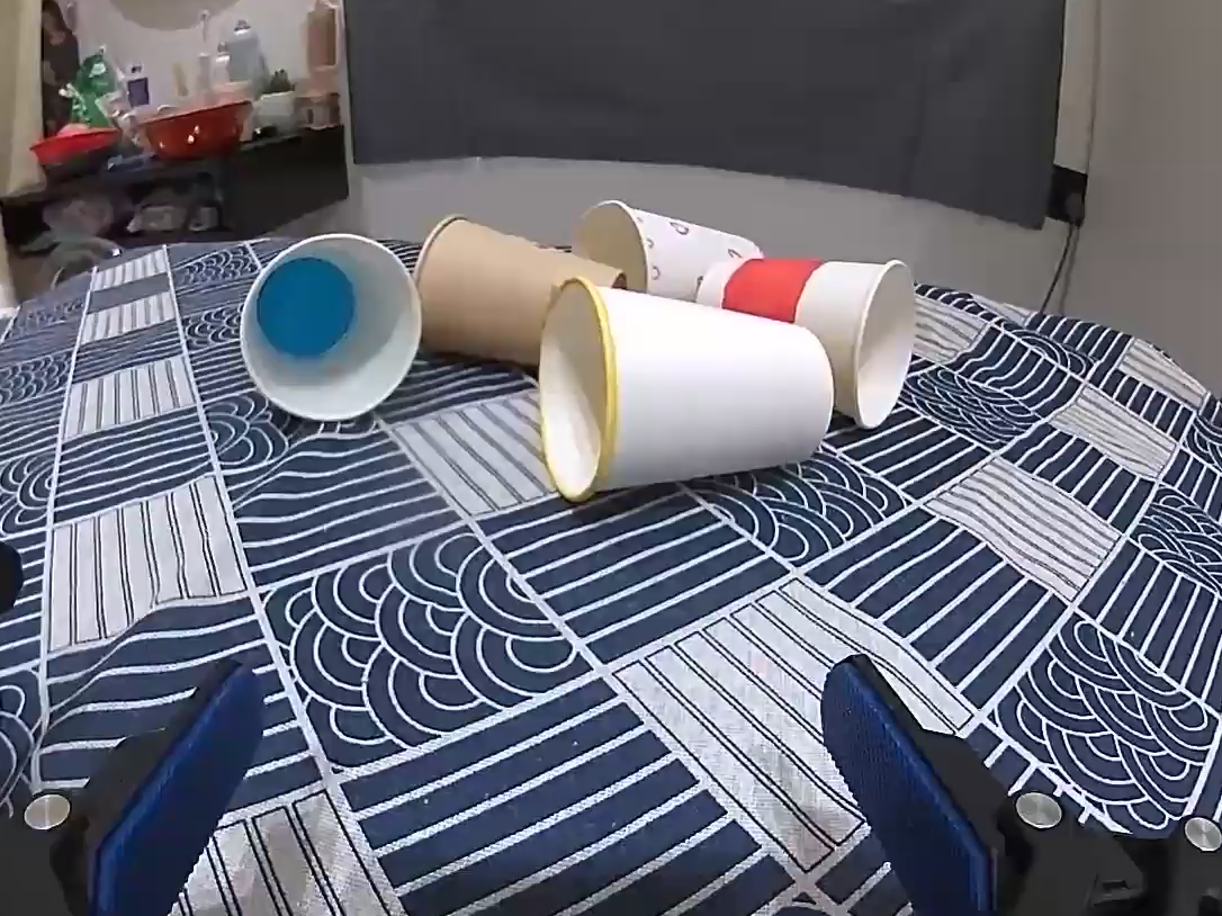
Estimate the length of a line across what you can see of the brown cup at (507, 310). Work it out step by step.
Physical size ≈ 5.6 cm
Edges: (492, 358), (530, 242)
Size in the image = √((530 − 492)² + (358 − 242)²) = 122 px
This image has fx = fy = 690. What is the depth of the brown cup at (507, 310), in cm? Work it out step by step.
Distance = focal length × physical size ÷ size in the image = 690 × 5.6 ÷ 122 = 31.7 cm
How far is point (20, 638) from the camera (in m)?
0.172
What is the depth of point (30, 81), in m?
0.960
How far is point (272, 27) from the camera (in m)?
0.985
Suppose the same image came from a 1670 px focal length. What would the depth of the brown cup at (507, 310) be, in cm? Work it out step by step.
Distance = focal length × physical size ÷ size in the image = 1670 × 5.6 ÷ 122 = 76.7 cm
